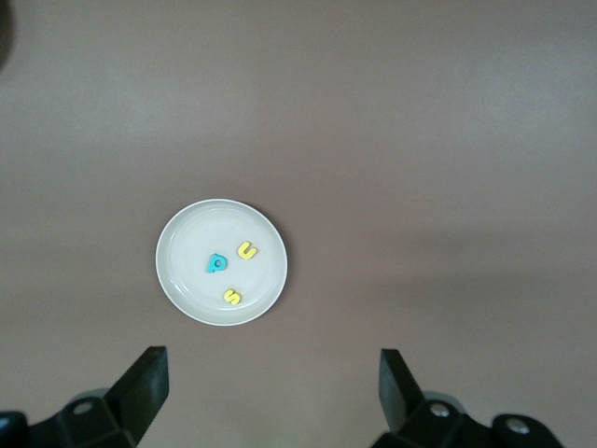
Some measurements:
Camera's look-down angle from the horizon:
79°
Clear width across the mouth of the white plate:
188 millimetres
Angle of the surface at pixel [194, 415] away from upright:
90°
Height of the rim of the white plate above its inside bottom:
18 millimetres
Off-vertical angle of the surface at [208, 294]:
87°
